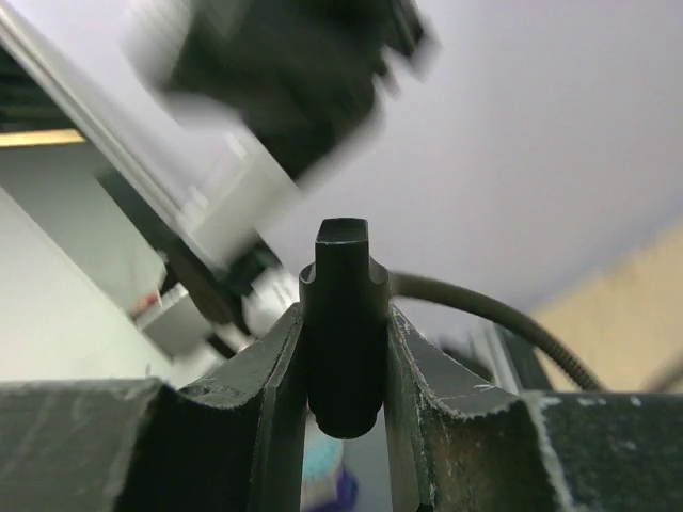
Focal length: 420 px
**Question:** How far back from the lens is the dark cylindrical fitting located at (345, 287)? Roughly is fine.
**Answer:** 11 cm

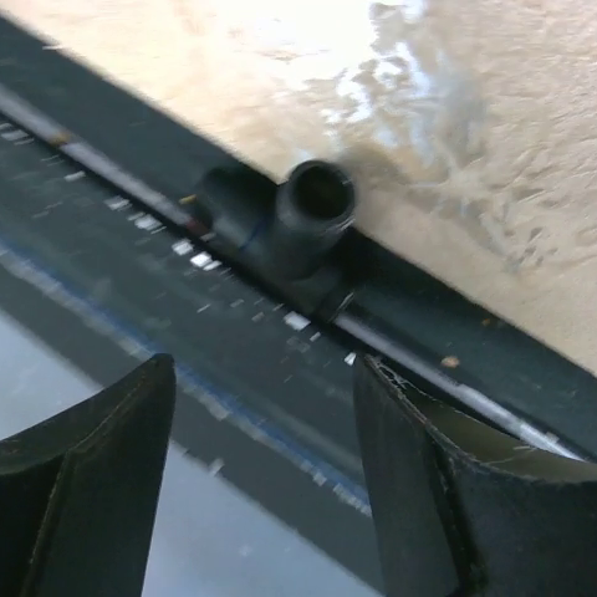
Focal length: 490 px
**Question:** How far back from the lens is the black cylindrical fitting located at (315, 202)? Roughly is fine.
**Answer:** 13 cm

